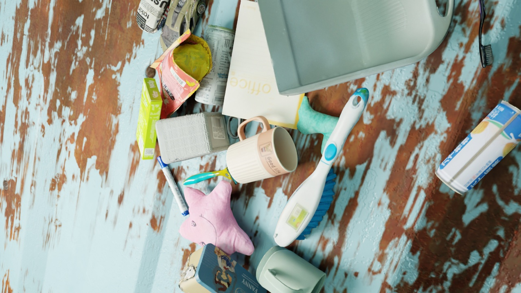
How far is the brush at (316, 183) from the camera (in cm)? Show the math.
Edge pixels: (361, 88), (281, 247)
True size across the line of sight ≈ 29.3 cm
Size in the image = √((361 - 281)² + (247 - 88)²) = 178 px
Focal length ≈ 370 px
Distance = focal length · true size / size in the image = 370 · 29.3 / 178 = 60.9 cm
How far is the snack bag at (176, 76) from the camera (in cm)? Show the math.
Edge pixels: (188, 29), (161, 118)
True size across the line of sight ≈ 18.3 cm
Size in the image = √((188 - 161)² + (118 - 29)²) = 93 px
Distance = focal length · true size / size in the image = 370 · 18.3 / 93 = 72.8 cm
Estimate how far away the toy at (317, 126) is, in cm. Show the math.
Edge pixels: (298, 110), (332, 132)
True size across the line of sight ≈ 7.0 cm
Size in the image = √((332 - 298)² + (132 - 110)²) = 40 px
Distance = focal length · true size / size in the image = 370 · 7.0 / 40 = 64.8 cm
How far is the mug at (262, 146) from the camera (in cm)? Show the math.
Edge pixels: (226, 152), (297, 152)
True size across the line of sight ≈ 12.9 cm
Size in the image = 297 - 226 = 71 px
Distance = focal length · true size / size in the image = 370 · 12.9 / 71 = 67.2 cm
